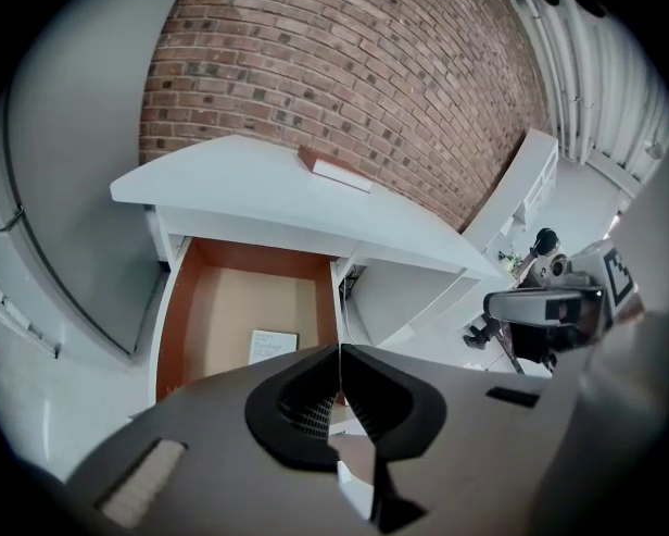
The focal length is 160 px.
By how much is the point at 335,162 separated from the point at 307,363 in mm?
442

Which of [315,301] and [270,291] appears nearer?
[270,291]

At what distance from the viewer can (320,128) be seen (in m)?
0.547

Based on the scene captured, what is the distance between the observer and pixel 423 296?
70.1 centimetres

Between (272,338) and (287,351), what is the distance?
3.9 cm

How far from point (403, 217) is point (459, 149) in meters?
0.931

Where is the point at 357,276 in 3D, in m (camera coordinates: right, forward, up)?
(0.166, 1.158, -0.062)

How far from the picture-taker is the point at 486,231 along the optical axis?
3.503 feet

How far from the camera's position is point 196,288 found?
11.23 inches

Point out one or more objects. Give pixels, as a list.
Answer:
- drawer [176,314]

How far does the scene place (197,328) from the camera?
0.254 meters

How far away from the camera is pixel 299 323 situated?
355mm

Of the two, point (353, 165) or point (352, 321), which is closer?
point (353, 165)

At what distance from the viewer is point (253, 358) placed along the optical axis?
265mm

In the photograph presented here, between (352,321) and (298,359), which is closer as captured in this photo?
(298,359)

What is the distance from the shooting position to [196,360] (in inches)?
8.92

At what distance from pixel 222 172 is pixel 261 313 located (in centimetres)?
27.1

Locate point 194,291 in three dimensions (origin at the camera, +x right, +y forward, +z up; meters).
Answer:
(-0.288, 0.280, -0.050)
